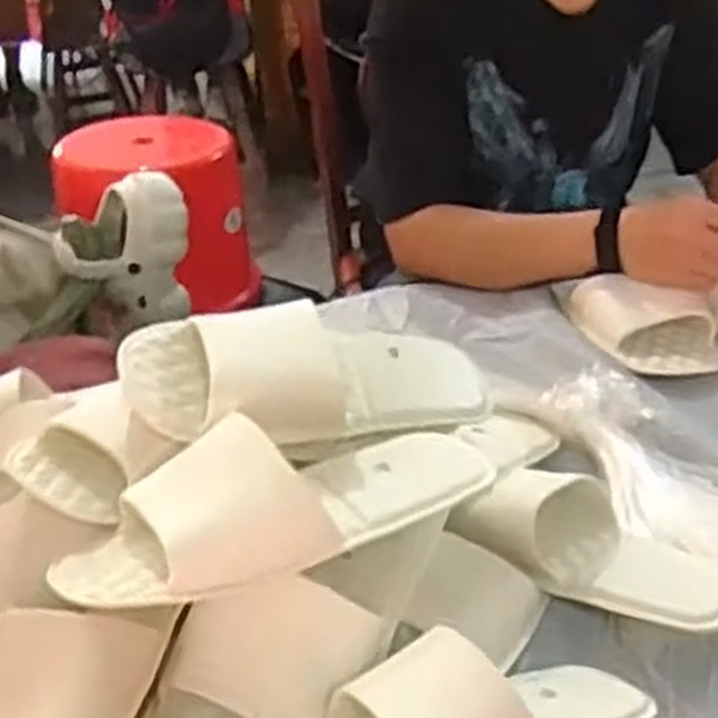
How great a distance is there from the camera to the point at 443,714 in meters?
0.519

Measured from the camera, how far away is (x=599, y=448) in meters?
0.769

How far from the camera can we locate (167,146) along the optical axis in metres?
1.348

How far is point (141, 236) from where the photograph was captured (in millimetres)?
1150

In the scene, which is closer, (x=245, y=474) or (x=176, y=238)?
(x=245, y=474)

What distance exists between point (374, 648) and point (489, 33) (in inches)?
28.06

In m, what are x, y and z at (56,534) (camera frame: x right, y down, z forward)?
(-0.184, 0.107, 0.637)

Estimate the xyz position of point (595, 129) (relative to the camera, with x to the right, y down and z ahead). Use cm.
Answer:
(26.7, -25.9, 114.1)

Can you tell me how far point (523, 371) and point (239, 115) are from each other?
1666 mm

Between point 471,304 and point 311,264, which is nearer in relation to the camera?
point 471,304

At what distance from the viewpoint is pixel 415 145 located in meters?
1.097

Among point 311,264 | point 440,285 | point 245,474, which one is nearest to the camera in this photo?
point 245,474

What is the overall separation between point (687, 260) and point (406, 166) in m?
0.345

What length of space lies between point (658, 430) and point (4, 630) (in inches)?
19.27

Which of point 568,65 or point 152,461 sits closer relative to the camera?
point 152,461

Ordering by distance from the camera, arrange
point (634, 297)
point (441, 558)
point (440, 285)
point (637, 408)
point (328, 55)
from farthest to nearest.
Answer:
point (328, 55) > point (440, 285) > point (634, 297) > point (637, 408) > point (441, 558)

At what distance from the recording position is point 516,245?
1.004 metres

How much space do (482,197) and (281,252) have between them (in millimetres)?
1096

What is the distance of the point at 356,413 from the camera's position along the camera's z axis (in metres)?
0.689

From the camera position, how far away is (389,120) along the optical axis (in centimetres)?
109.3

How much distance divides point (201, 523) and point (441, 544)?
16.9 centimetres

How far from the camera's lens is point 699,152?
1.178 m

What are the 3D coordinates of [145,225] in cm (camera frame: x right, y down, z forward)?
(-23.8, -14.9, 115.0)
